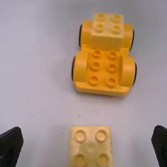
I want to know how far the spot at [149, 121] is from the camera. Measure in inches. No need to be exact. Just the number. 5
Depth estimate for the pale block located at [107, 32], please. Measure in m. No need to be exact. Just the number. 0.13
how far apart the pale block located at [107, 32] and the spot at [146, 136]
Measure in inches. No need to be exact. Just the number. 4
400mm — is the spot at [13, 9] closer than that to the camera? yes
